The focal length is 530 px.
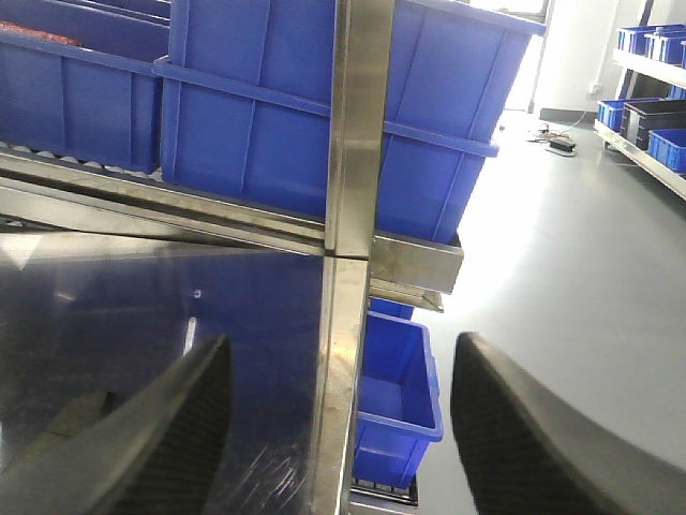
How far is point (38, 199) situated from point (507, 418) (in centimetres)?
77.2

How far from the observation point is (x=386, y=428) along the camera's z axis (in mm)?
1042

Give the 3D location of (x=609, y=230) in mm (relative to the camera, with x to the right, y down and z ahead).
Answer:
(1521, -58, 3064)

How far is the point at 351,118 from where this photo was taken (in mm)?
635

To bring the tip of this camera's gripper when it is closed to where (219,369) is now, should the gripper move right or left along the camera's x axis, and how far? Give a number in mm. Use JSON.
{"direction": "left", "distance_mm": 25}

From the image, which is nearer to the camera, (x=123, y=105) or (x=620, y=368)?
(x=123, y=105)

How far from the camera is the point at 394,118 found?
729 mm

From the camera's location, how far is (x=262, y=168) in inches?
30.48

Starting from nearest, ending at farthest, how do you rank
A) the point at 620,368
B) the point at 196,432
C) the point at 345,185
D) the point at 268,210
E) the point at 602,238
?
the point at 196,432 → the point at 345,185 → the point at 268,210 → the point at 620,368 → the point at 602,238

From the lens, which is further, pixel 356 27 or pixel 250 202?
pixel 250 202

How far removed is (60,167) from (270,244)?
30.7 cm

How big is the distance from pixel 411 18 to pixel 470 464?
2.114 ft

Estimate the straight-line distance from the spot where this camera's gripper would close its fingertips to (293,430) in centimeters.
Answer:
34.1

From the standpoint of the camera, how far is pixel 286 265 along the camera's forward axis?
68.6cm

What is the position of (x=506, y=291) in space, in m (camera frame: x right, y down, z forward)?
(0.744, 0.231, 2.424)

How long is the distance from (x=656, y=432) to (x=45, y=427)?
5.960 feet

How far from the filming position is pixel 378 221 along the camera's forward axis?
2.608ft

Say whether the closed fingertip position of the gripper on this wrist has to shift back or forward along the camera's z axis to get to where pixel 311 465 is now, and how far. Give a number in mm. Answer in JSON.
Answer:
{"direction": "forward", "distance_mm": 287}

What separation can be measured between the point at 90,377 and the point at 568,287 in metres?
2.364

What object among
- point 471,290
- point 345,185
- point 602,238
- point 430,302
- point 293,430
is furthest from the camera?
point 602,238

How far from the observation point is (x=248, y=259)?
2.272ft

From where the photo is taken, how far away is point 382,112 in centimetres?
62.7

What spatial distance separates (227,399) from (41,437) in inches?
14.15

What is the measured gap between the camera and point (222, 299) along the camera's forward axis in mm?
603

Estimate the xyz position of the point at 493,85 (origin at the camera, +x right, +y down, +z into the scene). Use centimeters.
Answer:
(19.9, -20.3, 70.4)

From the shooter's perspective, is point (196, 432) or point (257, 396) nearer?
point (196, 432)

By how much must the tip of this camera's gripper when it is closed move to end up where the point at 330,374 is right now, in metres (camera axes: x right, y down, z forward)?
(-0.011, 0.096, 0.380)
